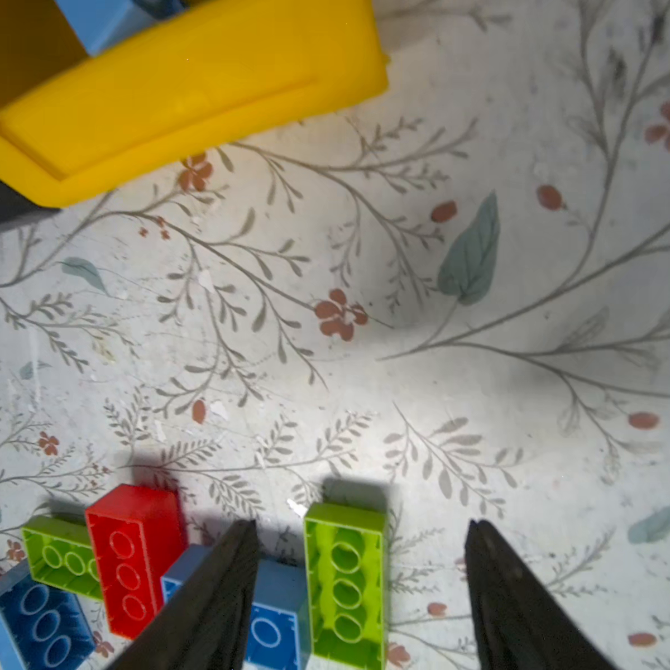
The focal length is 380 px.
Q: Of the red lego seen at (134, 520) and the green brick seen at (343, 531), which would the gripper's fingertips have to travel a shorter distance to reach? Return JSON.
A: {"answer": "green brick"}
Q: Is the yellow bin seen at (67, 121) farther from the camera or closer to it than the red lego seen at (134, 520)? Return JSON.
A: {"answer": "closer"}
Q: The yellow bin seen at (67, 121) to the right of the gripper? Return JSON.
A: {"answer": false}
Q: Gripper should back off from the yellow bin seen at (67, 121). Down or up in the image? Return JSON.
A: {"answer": "down"}
